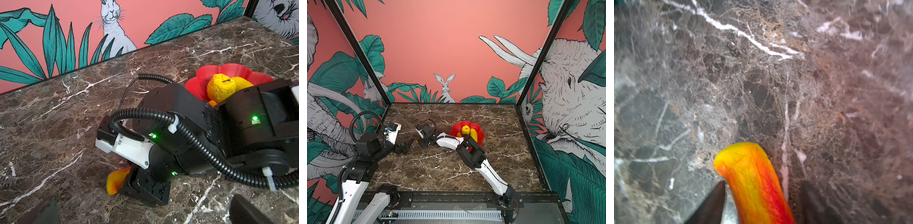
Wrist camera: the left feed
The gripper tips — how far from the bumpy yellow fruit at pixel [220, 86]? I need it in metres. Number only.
0.400

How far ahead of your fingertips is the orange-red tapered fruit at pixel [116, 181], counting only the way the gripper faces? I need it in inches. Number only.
6.7

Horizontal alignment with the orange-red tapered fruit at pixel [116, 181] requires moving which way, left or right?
left

